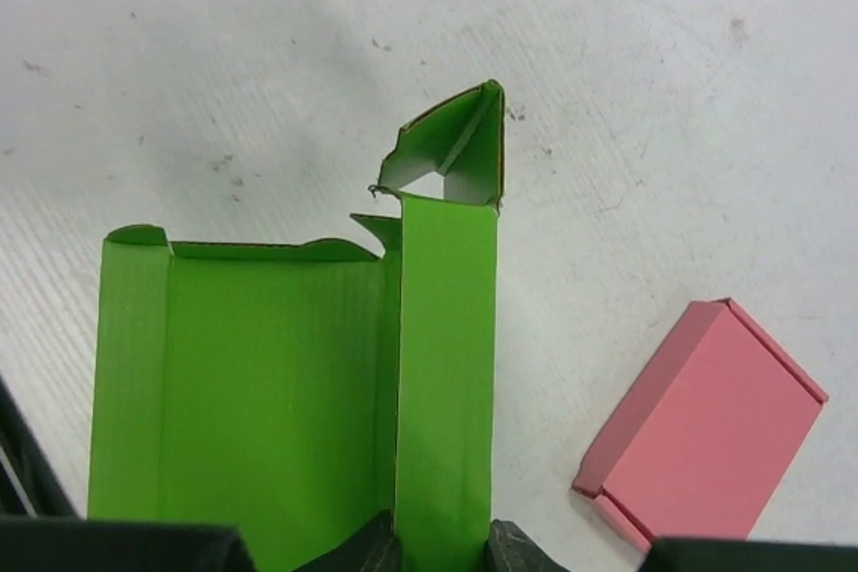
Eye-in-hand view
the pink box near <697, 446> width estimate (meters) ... 0.087
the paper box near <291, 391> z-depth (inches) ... 6.9
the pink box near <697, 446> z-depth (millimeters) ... 282
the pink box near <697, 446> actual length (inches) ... 4.9
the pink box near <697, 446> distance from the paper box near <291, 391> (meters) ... 0.203
